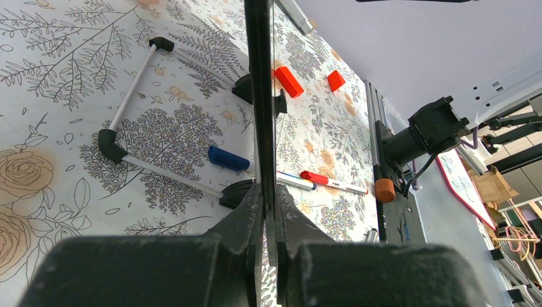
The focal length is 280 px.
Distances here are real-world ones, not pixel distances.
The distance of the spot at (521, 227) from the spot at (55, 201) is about 502.1 cm.
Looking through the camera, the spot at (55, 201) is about 15.8 cm away.
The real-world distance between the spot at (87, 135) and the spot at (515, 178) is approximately 551.9 cm.
